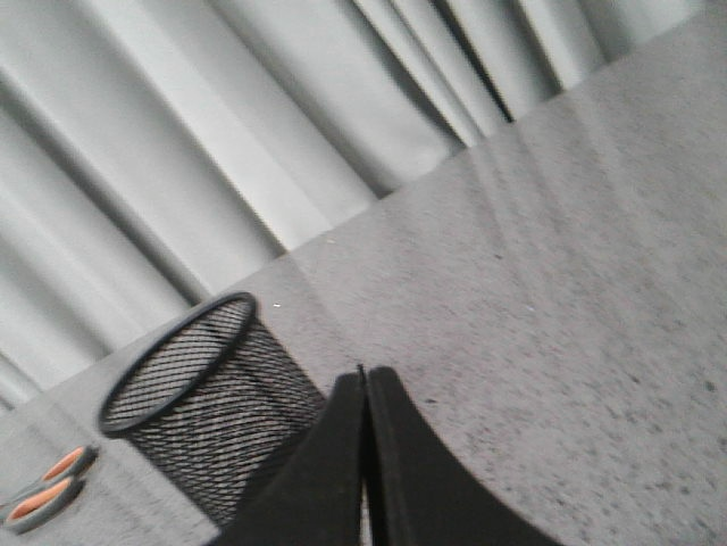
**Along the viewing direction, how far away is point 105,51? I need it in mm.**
approximately 596mm

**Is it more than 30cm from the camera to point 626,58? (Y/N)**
Y

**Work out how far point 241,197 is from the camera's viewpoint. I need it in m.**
approximately 0.668m

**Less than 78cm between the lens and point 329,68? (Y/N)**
Y

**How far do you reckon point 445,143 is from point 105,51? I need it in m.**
approximately 0.379m

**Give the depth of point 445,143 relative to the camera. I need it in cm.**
approximately 62.5cm

